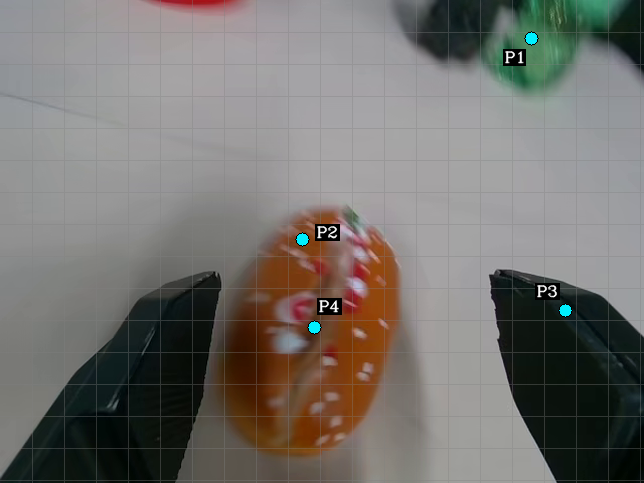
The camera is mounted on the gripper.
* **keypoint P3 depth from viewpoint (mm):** 70
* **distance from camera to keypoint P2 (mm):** 118
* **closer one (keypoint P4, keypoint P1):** keypoint P4
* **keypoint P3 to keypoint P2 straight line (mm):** 70
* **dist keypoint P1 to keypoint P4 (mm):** 325
